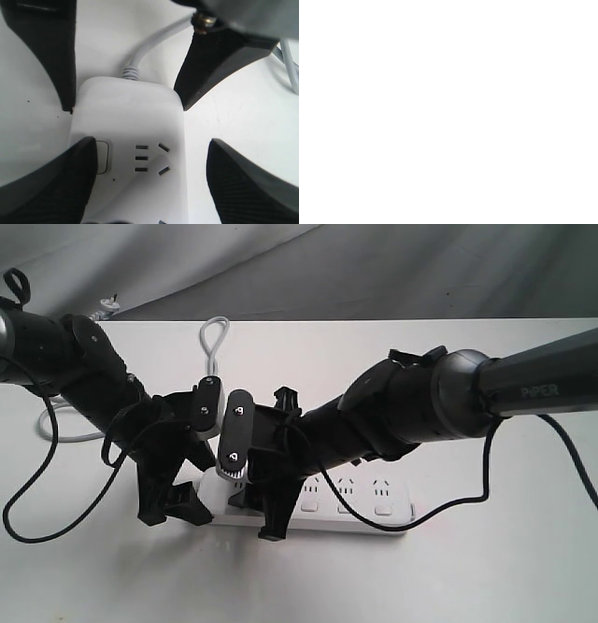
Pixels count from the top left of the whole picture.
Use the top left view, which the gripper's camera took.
Where does the end switch at pixel (103, 156) sit laterally compared with the fingertips?
(A) left by 1.1 inches (B) right by 1.1 inches
Answer:
(A) left by 1.1 inches
What's the approach distance from the fingertips to the end switch at pixel (103, 156)?
Answer:
0.4 inches
